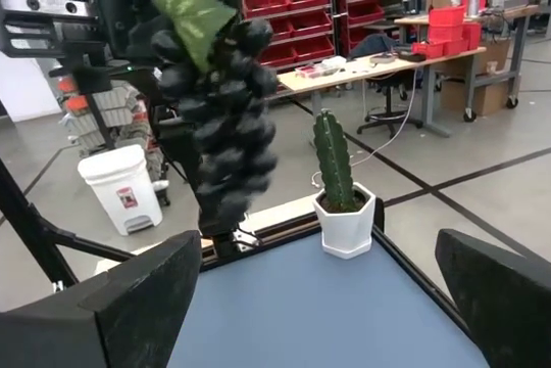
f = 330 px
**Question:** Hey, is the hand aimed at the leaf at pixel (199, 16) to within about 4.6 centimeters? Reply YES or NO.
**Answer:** NO

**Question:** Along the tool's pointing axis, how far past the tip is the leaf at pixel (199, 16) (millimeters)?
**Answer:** 107 millimeters

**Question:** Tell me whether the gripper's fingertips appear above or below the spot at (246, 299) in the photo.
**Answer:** above

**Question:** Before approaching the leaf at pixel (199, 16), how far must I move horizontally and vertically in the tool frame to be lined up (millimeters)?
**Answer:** 59 millimeters left; 80 millimeters up

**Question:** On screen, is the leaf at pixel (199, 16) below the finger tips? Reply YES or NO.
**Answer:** NO

